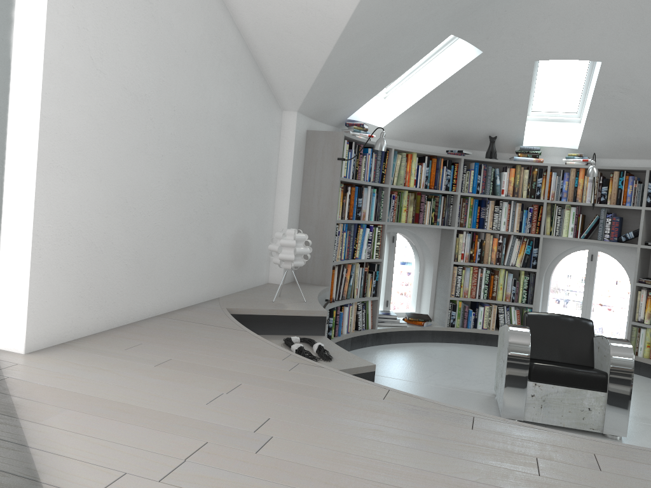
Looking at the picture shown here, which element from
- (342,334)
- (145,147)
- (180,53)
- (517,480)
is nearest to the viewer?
(517,480)

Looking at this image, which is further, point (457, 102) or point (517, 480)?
point (457, 102)

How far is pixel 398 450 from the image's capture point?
1750mm

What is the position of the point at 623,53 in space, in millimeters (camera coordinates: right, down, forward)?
(2612, -1521, 4942)

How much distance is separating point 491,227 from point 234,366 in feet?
14.6

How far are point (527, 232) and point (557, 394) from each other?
8.53 feet

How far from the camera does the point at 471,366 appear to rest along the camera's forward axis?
535cm

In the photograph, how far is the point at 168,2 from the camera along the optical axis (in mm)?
3079

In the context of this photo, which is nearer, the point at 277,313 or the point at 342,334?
the point at 277,313

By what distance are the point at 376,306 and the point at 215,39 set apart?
3.21 metres

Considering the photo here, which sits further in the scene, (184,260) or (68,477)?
(184,260)

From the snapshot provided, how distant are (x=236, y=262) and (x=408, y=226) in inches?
105

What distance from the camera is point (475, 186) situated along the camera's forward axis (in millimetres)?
6182

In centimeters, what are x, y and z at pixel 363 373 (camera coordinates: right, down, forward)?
(22, 84, 323)

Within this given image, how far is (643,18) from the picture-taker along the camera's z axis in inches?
179

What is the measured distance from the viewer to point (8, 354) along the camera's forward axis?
2.33 meters

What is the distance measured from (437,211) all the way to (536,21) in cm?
213

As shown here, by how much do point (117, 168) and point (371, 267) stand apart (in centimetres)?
342

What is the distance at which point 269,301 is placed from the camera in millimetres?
4015

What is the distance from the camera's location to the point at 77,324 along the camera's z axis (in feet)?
8.70

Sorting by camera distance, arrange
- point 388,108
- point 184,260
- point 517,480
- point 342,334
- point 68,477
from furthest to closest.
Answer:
1. point 388,108
2. point 342,334
3. point 184,260
4. point 517,480
5. point 68,477

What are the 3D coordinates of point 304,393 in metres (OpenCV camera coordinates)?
(-0.08, 0.65, 2.19)

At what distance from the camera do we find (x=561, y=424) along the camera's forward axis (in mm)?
3891
